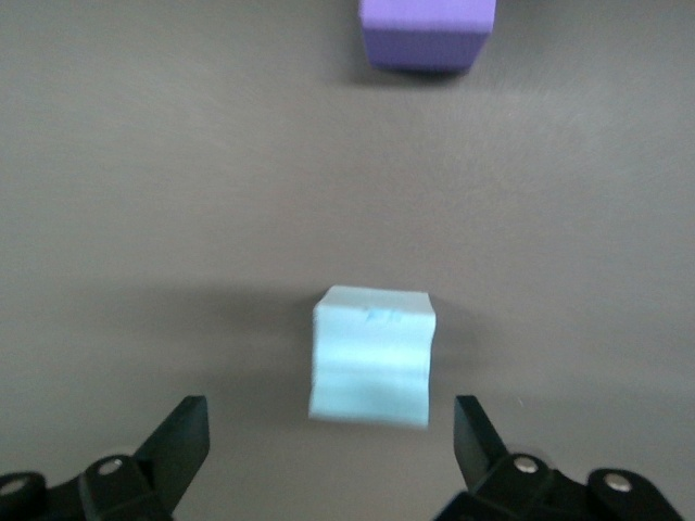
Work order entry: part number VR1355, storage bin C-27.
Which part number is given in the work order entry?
The part number is VR1355.
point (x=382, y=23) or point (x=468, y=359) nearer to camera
point (x=382, y=23)
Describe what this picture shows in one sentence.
A light blue block sits on a plain grey surface in front of two black gripper fingers, with a purple block partly in view at the top edge.
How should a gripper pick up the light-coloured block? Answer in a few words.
Grip gently by opposite sides.
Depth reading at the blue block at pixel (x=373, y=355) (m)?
0.198 metres
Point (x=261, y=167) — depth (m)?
0.264 metres
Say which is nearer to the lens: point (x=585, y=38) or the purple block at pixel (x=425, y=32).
the purple block at pixel (x=425, y=32)
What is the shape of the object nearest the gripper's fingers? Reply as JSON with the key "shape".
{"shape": "cube"}
